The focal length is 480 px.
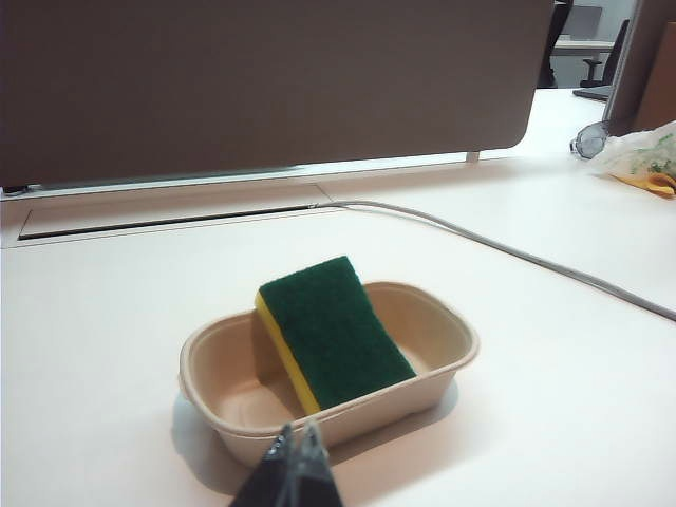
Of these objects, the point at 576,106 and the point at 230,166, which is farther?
the point at 576,106

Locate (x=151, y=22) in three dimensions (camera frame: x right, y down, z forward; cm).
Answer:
(-23.6, -28.0, 58.1)

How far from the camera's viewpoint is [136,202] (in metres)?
0.642

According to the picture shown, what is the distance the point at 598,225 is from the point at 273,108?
1.530 feet

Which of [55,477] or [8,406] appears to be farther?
[8,406]

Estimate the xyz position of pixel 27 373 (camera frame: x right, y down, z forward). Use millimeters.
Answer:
(-229, 85, 345)

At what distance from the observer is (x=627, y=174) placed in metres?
0.779

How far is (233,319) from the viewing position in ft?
1.070

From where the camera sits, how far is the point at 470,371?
1.189 feet

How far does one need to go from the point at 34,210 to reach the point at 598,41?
10.426ft

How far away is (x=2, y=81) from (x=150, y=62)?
16.7 centimetres

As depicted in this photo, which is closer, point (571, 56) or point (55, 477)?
point (55, 477)

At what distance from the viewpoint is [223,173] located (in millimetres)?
724

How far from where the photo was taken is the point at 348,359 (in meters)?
0.303

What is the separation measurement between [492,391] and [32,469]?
29.4 cm

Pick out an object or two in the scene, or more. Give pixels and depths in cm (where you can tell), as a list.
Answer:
- box [432,363]
- sponge [337,330]: 31.2 cm

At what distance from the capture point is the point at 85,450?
0.287 metres

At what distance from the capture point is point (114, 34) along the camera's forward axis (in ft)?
1.886
